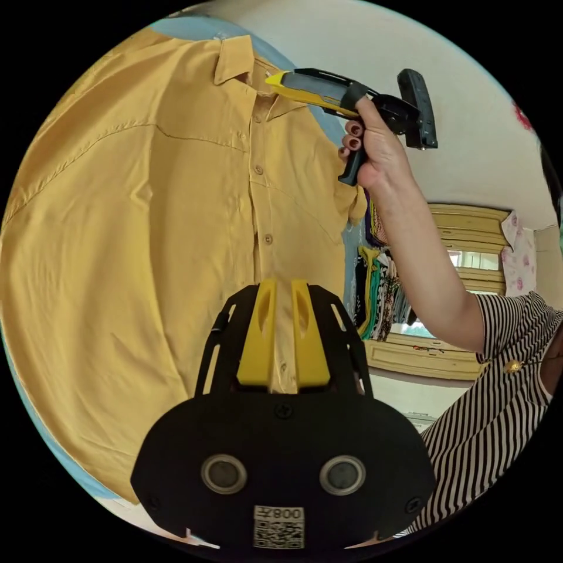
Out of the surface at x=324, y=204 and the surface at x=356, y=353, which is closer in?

the surface at x=356, y=353

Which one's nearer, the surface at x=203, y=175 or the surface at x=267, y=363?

the surface at x=267, y=363

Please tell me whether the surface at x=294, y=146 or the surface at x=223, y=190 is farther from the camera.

the surface at x=294, y=146

